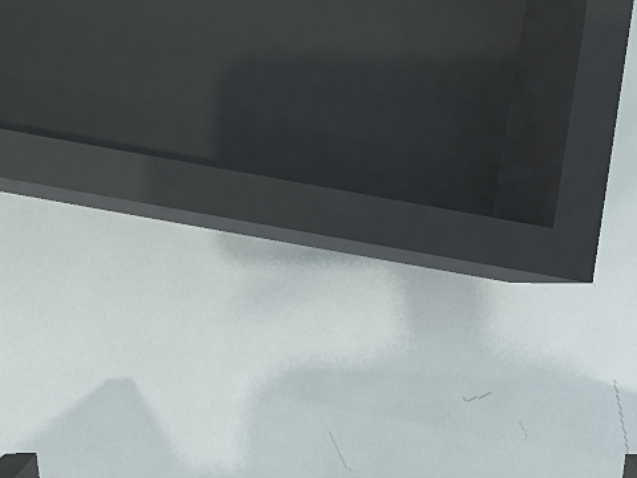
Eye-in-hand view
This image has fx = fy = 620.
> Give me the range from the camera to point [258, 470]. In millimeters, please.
114
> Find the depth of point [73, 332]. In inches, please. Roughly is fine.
5
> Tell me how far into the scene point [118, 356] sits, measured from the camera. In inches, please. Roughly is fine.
5
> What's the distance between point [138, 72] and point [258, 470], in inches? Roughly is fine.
3
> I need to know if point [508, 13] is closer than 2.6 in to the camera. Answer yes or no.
no
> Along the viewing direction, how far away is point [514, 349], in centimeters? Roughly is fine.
12
